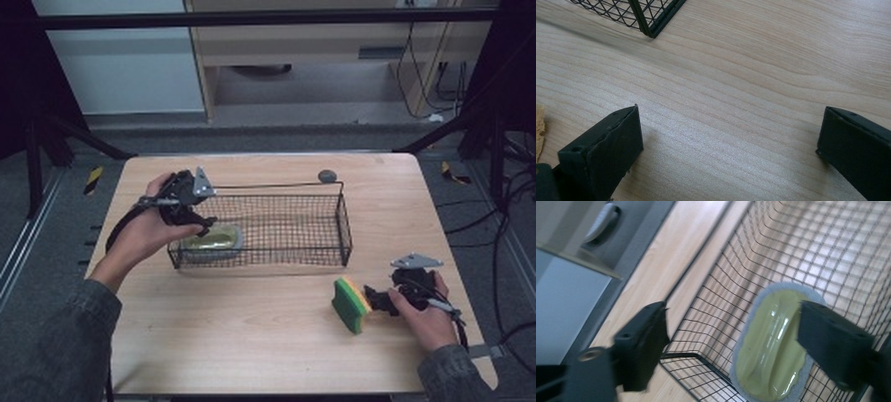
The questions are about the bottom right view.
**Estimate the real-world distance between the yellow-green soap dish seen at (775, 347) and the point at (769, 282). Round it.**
The yellow-green soap dish seen at (775, 347) and the point at (769, 282) sit about 4 in from each other.

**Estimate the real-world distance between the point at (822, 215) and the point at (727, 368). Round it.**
The point at (822, 215) and the point at (727, 368) sit about 9 in from each other.

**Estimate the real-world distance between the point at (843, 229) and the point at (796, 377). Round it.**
The point at (843, 229) and the point at (796, 377) sit about 7 in from each other.

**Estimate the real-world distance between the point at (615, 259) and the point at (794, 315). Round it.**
The point at (615, 259) and the point at (794, 315) sit about 61 in from each other.

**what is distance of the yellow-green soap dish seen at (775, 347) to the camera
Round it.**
Seen from the camera, the yellow-green soap dish seen at (775, 347) lies at a depth of 7 in.

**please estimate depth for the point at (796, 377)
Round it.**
Looking through the camera, the point at (796, 377) is about 7 in away.

